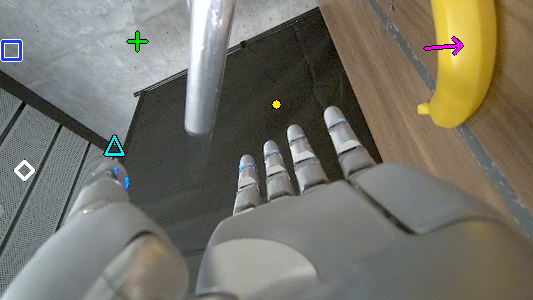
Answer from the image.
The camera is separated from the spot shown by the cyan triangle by 157.0 centimetres.
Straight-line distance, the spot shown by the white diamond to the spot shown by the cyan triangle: 55.9 centimetres.
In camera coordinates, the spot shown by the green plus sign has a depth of 97.7 centimetres.
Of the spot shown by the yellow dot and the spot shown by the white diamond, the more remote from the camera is the spot shown by the white diamond.
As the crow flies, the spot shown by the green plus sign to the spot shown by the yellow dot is 77.2 centimetres.
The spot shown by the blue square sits 92.9 centimetres from the camera.
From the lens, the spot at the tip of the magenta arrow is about 19.9 centimetres away.
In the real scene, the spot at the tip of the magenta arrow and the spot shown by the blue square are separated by 161.0 centimetres, point to point.
